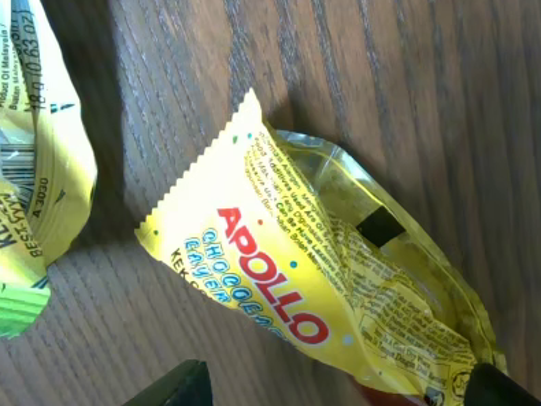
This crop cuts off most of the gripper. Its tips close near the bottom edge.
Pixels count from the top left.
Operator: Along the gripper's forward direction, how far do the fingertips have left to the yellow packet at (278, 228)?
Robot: 1.4cm more.
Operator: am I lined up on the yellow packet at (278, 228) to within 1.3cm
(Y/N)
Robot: N
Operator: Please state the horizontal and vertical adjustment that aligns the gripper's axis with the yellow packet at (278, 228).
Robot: Move 1.1cm left and 3.1cm up.
